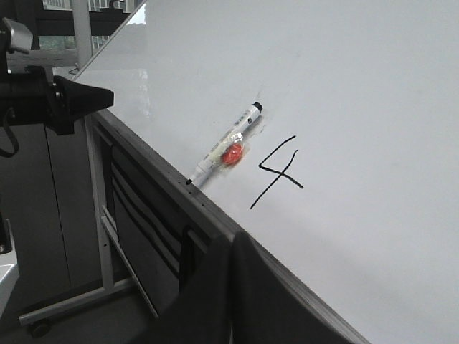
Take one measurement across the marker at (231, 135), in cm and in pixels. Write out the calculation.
Real span ≈ 12.7 cm
Edges: (192, 182), (259, 104)
Apparent span = √((259 - 192)² + (182 - 104)²) = 103 px
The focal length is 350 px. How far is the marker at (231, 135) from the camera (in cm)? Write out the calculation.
Depth = focal length × real span / apparent span = 350 × 12.7 / 103 = 43.2 cm
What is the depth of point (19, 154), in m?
0.985
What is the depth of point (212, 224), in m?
0.379
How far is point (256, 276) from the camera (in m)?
0.084
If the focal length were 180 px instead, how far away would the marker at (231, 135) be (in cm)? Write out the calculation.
Depth = focal length × real span / apparent span = 180 × 12.7 / 103 = 22.2 cm
